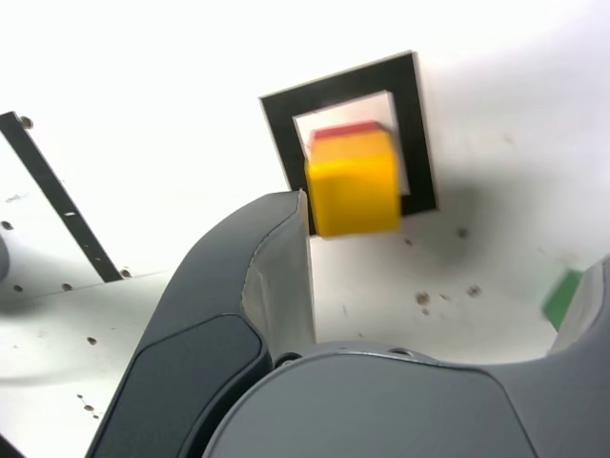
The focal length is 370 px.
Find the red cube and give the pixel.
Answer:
(343, 129)

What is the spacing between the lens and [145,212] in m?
0.287

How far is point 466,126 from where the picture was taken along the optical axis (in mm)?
232

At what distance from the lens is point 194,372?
6.5cm

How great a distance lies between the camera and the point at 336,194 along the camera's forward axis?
0.175 metres

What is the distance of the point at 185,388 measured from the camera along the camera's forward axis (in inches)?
2.45

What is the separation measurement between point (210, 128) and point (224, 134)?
0.010 meters

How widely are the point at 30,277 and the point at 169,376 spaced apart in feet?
1.149

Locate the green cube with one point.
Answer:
(564, 297)

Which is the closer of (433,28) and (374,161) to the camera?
(374,161)

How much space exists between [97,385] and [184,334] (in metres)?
0.414

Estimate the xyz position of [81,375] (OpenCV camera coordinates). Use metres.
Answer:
(-0.237, 0.157, 0.397)

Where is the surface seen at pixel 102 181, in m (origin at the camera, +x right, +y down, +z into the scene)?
(-0.150, -0.036, 0.278)

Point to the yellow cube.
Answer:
(353, 182)

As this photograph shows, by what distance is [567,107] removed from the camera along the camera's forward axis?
22.0 centimetres

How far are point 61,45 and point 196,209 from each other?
134 mm

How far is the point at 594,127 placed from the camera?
0.224 m

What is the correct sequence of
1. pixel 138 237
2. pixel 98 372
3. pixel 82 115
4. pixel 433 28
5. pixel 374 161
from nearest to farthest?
pixel 374 161 → pixel 433 28 → pixel 82 115 → pixel 138 237 → pixel 98 372

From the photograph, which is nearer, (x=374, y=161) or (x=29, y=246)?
(x=374, y=161)

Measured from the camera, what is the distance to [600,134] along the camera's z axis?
0.226m
